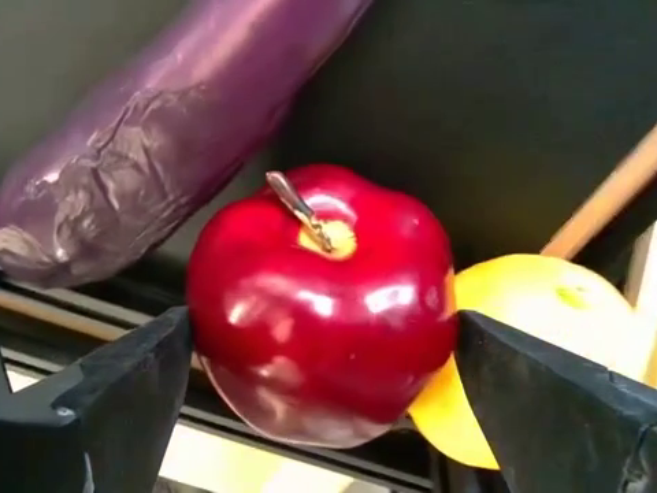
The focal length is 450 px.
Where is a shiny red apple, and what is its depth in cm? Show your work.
Pixel: (322, 273)
Endpoints: (189, 306), (453, 306)
Apparent size = 453 - 189 = 264 px
True size: about 5.8 cm
Distance = focal length * true size / apparent size = 450 * 5.8 / 264 = 9.9 cm
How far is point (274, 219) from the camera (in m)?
0.099
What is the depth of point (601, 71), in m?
0.106
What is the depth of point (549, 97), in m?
0.111
